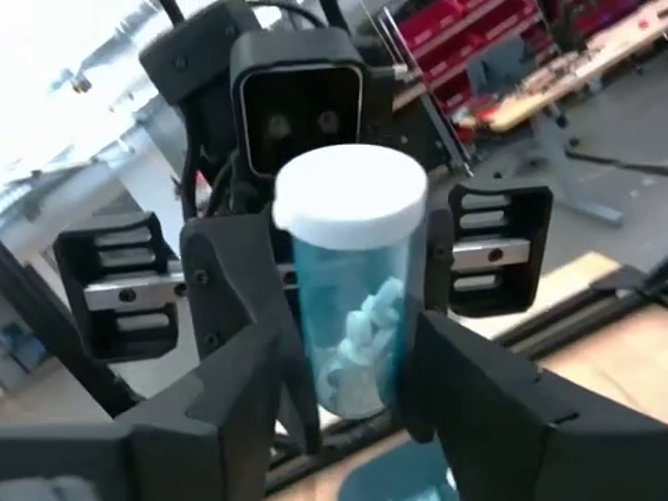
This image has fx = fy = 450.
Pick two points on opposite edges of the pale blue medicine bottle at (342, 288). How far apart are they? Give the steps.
True size ≈ 6.1 cm
Opposite edges: (333, 413), (354, 145)
Apparent size = √((354 - 333)² + (413 - 145)²) = 269 px
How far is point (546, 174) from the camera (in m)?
3.148
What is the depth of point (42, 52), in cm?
350.5
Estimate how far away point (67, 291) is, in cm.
16.1
